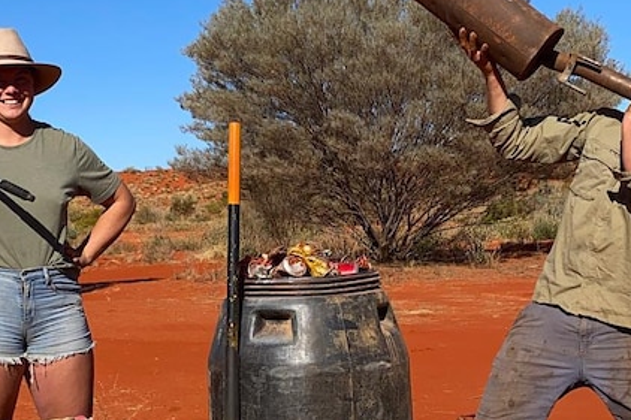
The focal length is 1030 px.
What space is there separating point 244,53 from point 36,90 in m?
14.4

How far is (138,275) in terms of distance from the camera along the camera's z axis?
18.7 m

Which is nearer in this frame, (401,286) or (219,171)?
(401,286)

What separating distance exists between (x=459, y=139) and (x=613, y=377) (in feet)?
46.3

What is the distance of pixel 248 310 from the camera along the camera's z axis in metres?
3.51

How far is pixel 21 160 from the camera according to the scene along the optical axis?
378 cm

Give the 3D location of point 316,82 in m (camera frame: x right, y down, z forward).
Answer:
(0.01, -2.18, 17.95)

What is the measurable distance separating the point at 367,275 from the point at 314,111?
48.2 ft

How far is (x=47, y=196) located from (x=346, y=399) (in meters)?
1.34

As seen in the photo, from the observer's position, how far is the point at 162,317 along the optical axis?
40.5ft

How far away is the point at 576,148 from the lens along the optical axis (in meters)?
4.21

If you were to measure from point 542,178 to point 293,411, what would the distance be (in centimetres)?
1634

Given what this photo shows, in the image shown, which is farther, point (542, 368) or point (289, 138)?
point (289, 138)

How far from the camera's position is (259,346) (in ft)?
11.3

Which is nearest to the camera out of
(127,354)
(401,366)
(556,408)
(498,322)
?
(401,366)

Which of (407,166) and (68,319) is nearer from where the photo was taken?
(68,319)

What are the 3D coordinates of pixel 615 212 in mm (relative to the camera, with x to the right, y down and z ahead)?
(1132, 14, 3941)

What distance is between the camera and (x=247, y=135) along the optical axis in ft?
60.8

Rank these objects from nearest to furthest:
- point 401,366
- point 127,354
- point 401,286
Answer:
point 401,366 → point 127,354 → point 401,286

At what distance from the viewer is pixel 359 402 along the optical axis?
3437 millimetres

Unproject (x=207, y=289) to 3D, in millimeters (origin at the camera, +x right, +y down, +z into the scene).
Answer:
(-1660, 1211, 15610)

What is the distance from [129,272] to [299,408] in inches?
652

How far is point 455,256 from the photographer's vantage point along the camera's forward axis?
19.7 m
